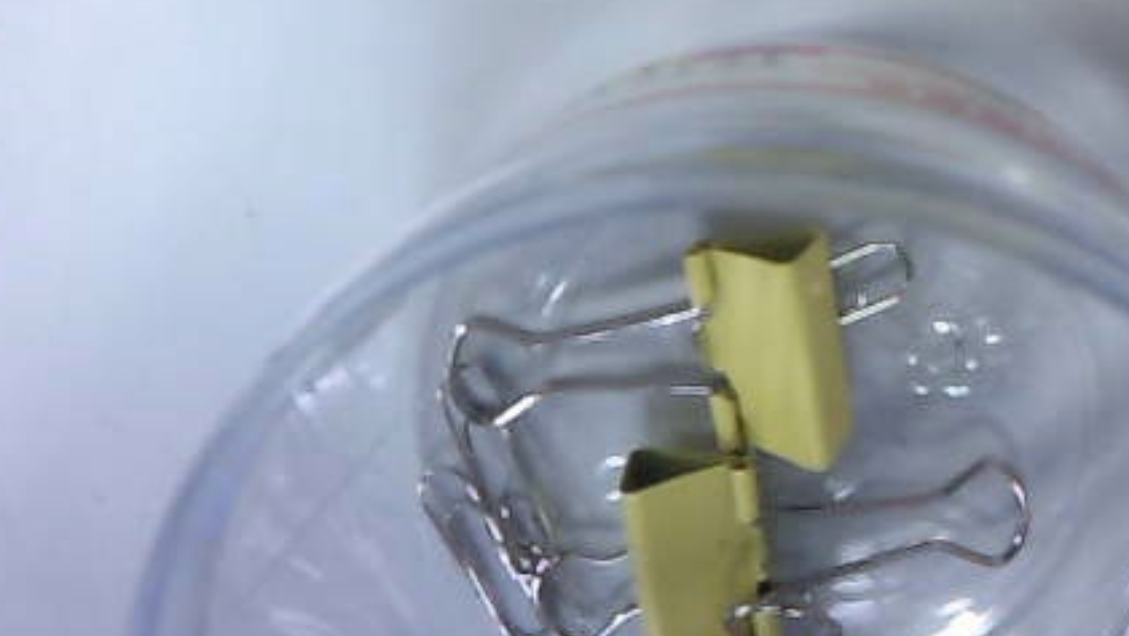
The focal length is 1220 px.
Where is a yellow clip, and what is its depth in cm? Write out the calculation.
Location: (765, 296)
Edges: (756, 247), (782, 454)
Size in pixels = sqrt((782 - 756)^2 + (454 - 247)^2) = 209 px
True size ≈ 2.5 cm
Distance = focal length * true size / size in pixels = 1220 * 2.5 / 209 = 14.6 cm
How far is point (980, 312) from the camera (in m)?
0.148
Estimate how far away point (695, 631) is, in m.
0.149
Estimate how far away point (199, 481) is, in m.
0.167
